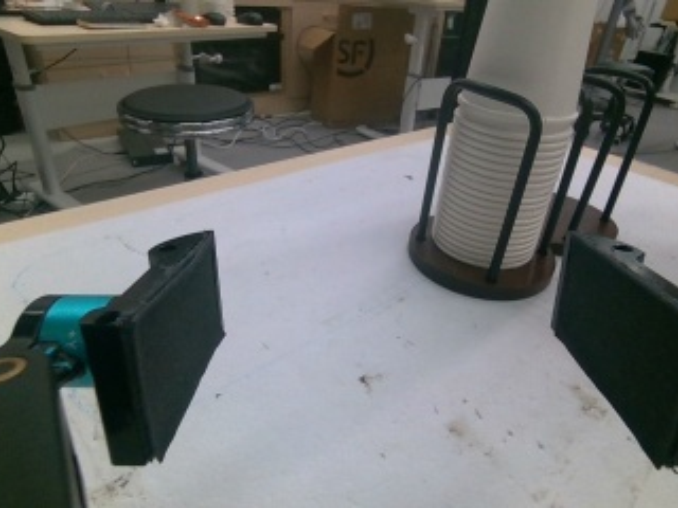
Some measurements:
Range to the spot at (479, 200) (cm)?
~29.5 centimetres
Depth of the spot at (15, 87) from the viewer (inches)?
~56.4 inches
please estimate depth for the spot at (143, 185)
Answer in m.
~1.890 metres
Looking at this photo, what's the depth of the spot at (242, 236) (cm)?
~35.8 centimetres
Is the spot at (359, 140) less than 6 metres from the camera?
Yes
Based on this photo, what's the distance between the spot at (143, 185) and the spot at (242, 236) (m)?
~1.717 metres
